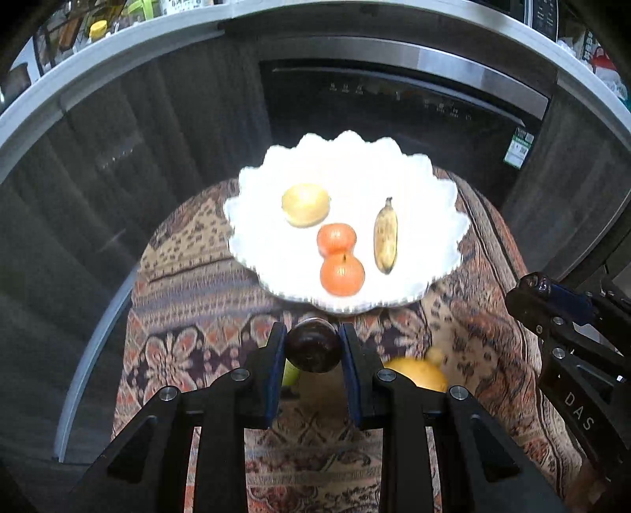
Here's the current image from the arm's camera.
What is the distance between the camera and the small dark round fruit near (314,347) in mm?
Seen from the camera, the small dark round fruit near (314,347) lies at a depth of 104mm.

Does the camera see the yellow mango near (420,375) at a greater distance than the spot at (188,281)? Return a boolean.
False

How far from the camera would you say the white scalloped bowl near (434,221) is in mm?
The white scalloped bowl near (434,221) appears at a camera distance of 276mm.

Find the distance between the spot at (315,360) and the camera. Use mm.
The distance between the camera and the spot at (315,360) comes out to 105mm.

